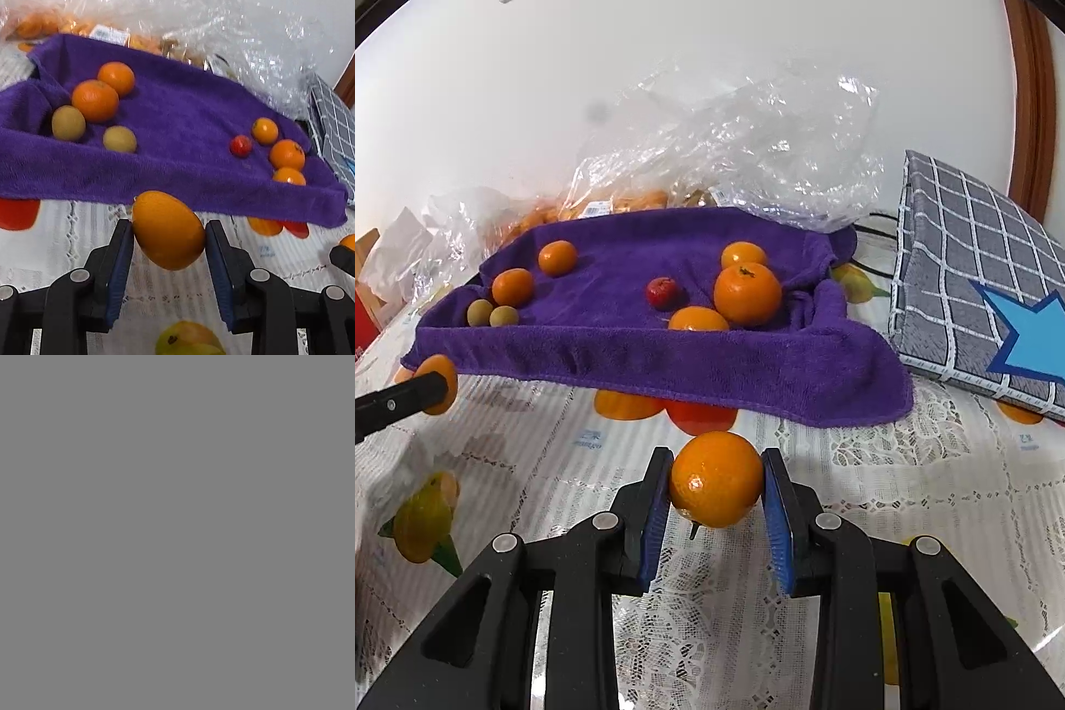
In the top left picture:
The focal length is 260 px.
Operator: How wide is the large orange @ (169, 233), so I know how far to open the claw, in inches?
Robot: roughly 1.6 in
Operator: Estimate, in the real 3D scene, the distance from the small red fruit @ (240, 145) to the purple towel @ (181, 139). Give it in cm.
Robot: roughly 6.2 cm
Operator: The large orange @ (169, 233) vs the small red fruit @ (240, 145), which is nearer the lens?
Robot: the large orange
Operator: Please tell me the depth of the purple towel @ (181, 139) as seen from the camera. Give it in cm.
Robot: roughly 25.0 cm
